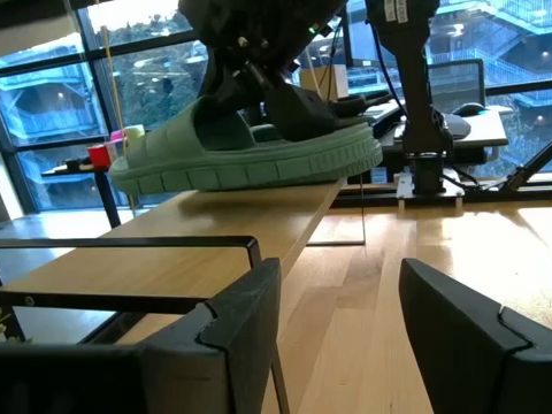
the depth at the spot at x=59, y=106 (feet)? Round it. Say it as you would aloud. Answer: twelve feet
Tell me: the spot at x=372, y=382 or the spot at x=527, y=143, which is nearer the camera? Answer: the spot at x=372, y=382
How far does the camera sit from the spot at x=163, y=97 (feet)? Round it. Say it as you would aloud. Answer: eleven feet
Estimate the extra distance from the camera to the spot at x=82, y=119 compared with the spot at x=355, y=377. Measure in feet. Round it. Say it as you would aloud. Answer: eleven feet
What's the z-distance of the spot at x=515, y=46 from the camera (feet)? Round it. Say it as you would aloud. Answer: eight feet
